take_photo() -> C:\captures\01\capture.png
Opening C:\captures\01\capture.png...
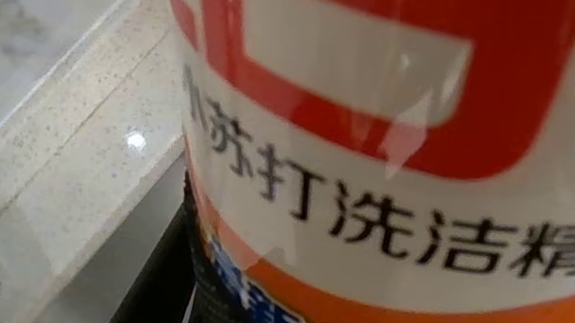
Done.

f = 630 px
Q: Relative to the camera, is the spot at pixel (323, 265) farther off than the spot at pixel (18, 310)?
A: nope
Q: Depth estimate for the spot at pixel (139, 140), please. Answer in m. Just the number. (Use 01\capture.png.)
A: 0.529
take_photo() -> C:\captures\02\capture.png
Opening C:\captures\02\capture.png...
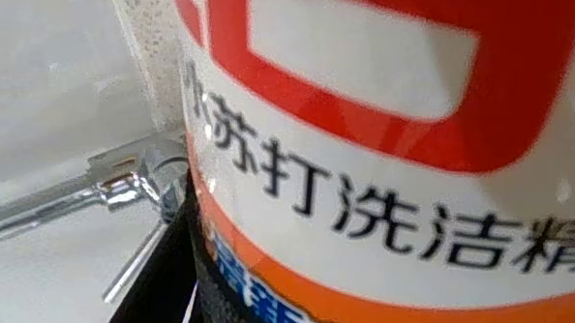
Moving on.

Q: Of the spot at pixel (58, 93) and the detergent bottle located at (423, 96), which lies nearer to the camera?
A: detergent bottle located at (423, 96)
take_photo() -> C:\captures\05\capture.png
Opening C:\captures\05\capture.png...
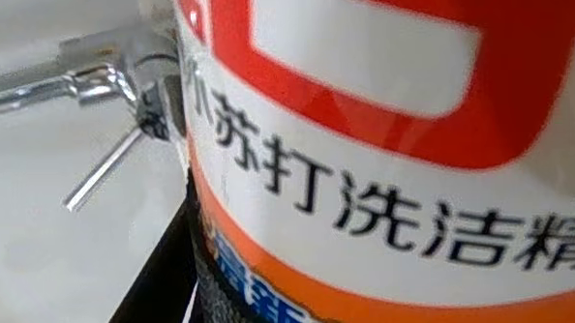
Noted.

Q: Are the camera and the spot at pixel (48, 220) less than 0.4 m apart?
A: nope
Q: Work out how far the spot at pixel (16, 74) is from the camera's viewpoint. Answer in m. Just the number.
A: 0.380
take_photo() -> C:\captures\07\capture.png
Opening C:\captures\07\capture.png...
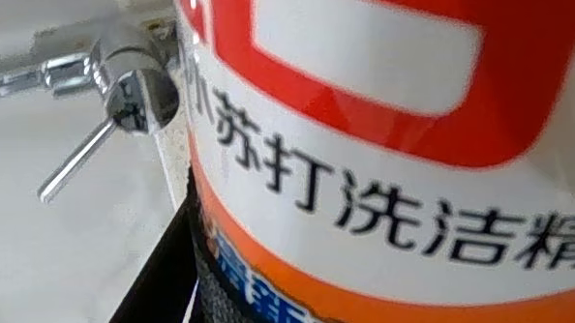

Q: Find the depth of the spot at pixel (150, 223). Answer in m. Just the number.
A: 0.614
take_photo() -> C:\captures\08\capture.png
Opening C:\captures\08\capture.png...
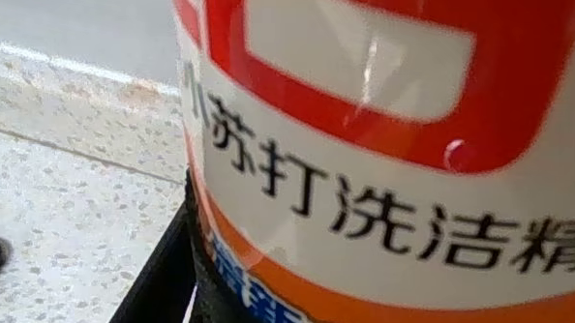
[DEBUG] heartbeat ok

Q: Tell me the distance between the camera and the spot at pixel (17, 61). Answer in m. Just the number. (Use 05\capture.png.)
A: 0.471
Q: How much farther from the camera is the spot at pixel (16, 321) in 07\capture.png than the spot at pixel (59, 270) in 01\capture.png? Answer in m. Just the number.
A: 0.126
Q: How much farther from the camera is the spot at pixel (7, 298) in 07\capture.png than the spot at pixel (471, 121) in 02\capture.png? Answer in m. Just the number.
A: 0.540
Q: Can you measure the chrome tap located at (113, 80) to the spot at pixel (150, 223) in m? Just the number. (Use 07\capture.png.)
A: 0.269
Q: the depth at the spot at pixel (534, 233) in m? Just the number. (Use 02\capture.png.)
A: 0.056
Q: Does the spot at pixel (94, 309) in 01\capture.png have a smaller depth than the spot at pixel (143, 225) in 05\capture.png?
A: yep
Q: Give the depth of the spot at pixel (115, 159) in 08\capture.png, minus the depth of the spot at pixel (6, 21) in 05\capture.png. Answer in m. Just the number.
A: -0.159
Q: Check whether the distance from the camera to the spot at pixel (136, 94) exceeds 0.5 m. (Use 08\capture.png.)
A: nope
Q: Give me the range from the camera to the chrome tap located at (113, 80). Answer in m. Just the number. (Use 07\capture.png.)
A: 0.370
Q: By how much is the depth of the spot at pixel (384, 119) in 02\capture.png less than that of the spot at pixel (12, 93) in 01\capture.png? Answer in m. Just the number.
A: 0.447
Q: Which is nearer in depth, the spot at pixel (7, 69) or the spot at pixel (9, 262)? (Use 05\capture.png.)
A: spot at pixel (7, 69)
